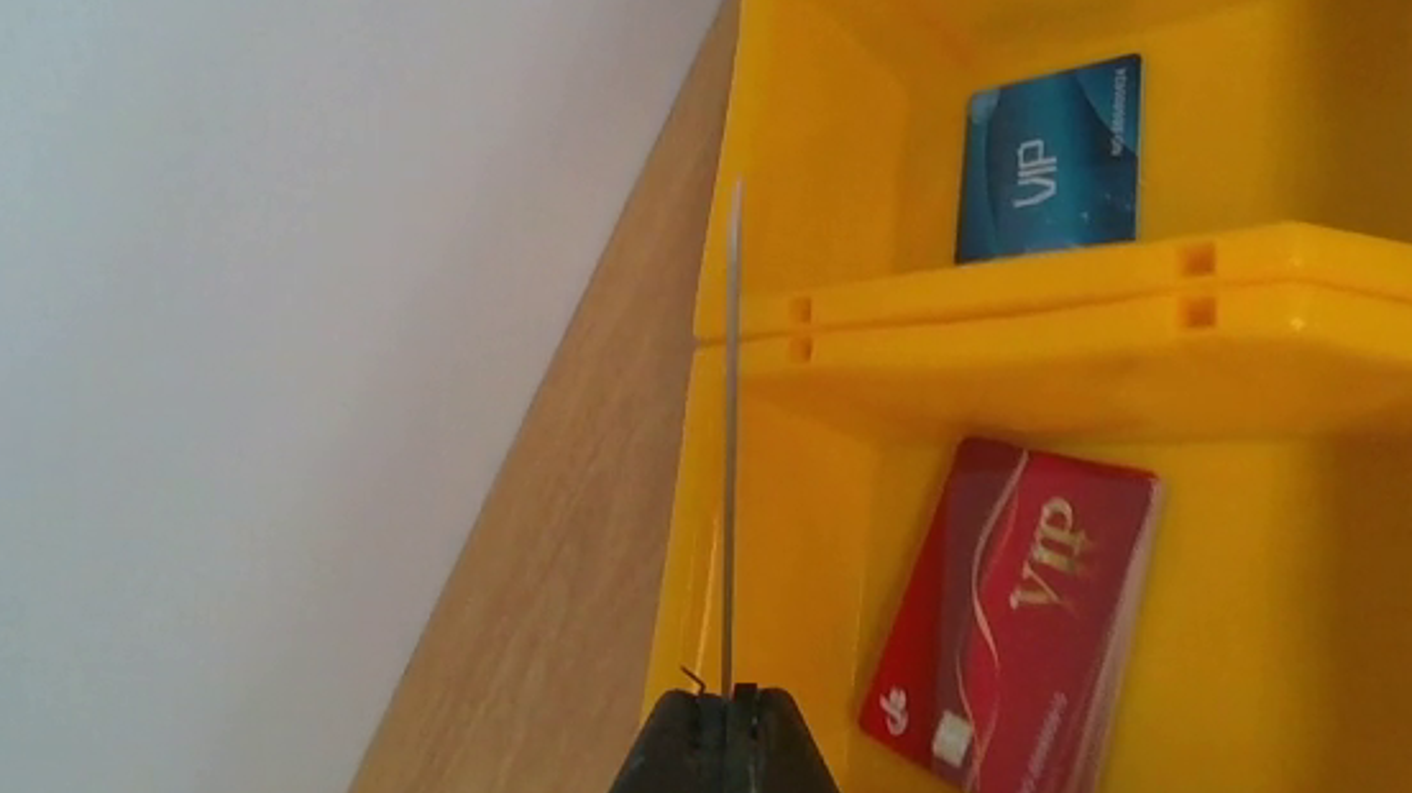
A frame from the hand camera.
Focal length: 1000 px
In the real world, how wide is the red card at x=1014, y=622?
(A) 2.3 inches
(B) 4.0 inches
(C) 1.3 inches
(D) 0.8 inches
(A) 2.3 inches
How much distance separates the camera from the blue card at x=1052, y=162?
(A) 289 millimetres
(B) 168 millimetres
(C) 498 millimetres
(A) 289 millimetres
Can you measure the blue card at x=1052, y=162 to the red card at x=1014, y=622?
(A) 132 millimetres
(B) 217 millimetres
(A) 132 millimetres
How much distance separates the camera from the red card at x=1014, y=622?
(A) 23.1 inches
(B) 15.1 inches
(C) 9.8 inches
(C) 9.8 inches
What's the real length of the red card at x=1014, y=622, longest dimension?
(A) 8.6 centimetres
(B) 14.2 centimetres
(A) 8.6 centimetres
